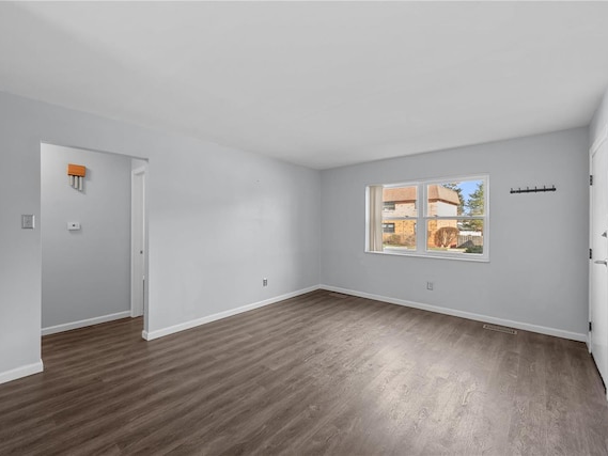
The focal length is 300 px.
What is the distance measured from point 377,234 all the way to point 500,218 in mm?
1924

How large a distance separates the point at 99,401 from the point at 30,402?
1.72ft

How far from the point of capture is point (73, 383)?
2481 millimetres

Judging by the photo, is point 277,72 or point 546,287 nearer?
point 277,72

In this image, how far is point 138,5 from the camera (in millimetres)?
1512

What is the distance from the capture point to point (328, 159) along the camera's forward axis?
204 inches

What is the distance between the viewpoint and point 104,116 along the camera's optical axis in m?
3.08

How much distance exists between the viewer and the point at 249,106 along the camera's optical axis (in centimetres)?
286

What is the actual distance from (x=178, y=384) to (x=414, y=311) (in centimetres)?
350

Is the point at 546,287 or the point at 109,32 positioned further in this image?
the point at 546,287

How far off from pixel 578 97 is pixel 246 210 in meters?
3.95

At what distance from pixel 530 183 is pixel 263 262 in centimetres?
387

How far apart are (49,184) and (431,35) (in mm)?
4364

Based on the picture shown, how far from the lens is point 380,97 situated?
2695mm

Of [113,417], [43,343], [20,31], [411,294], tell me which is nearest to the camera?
[20,31]

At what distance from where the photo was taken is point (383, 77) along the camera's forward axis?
7.60 ft

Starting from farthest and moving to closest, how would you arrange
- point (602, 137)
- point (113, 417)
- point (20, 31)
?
1. point (602, 137)
2. point (113, 417)
3. point (20, 31)

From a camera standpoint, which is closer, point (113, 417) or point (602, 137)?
point (113, 417)

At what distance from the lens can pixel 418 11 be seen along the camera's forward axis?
5.21 ft

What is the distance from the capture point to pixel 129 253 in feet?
14.2

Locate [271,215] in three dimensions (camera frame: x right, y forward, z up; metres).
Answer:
(-0.56, 5.11, 0.22)

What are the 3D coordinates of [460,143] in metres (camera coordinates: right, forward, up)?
(2.15, 4.19, 1.16)

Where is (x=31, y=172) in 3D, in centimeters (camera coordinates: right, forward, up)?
(-247, 262, 50)
